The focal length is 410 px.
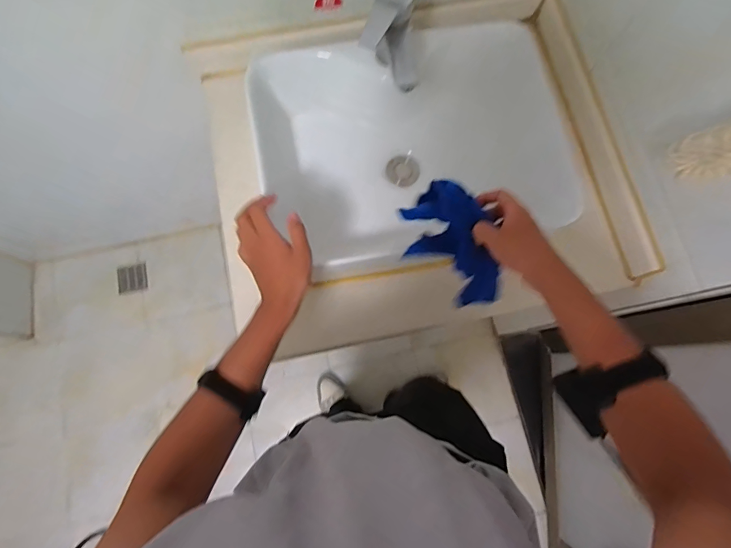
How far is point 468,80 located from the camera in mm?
692

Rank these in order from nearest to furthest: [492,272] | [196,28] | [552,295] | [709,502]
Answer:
[709,502], [552,295], [492,272], [196,28]

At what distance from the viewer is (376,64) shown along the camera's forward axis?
0.662m

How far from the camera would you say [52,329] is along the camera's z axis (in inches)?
56.31

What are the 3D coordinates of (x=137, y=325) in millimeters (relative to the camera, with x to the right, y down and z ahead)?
(-817, 186, 1465)

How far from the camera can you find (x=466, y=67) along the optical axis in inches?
27.12

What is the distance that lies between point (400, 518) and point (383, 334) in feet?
1.410

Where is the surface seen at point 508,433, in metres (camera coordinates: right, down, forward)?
(0.490, 0.548, 1.403)

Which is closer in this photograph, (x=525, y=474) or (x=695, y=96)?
(x=695, y=96)

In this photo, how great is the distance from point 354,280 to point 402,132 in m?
0.275

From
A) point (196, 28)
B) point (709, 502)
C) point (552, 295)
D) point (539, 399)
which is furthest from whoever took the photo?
point (539, 399)

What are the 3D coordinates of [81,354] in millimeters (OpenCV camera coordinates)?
(-997, 284, 1435)

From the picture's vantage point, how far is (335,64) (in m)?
0.643

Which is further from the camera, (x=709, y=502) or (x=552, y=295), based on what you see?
(x=552, y=295)

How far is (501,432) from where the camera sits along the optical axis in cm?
141.0

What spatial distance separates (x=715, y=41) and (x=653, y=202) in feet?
0.749

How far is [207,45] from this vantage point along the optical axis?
0.705m

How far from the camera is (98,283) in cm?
145.9

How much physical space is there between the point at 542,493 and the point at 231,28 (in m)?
1.541

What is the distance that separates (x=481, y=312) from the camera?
4.586 feet

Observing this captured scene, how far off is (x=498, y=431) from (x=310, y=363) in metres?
0.695

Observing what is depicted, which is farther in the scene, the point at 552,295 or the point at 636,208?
the point at 636,208

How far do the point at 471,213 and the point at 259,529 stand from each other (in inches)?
14.98
